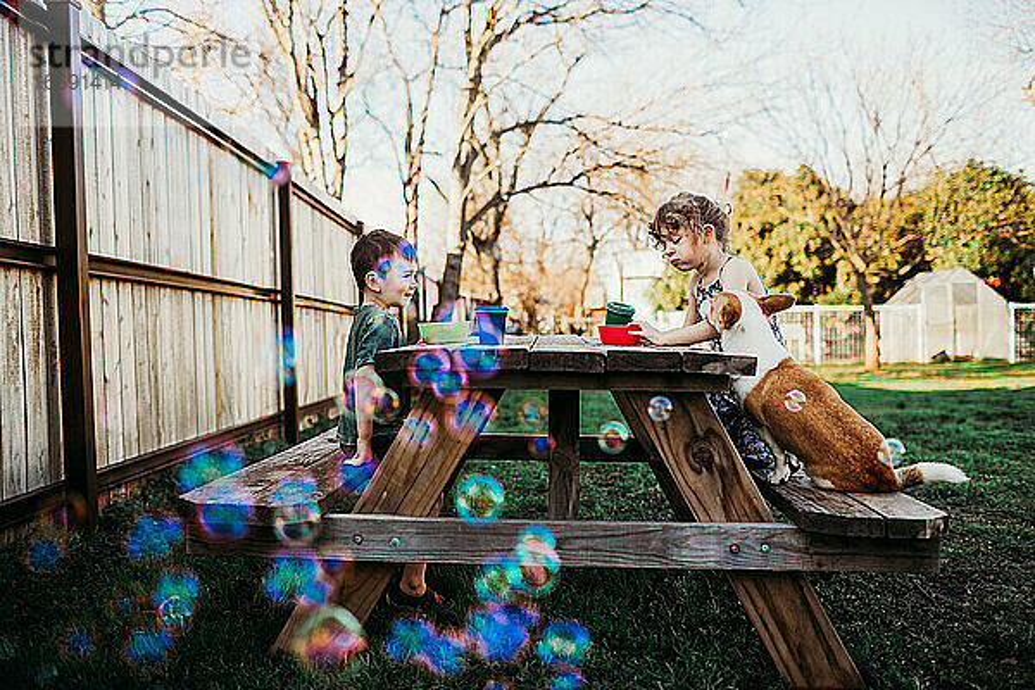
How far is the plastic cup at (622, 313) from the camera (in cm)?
280.3
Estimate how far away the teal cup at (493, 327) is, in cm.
262.9
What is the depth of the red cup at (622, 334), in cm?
277.7
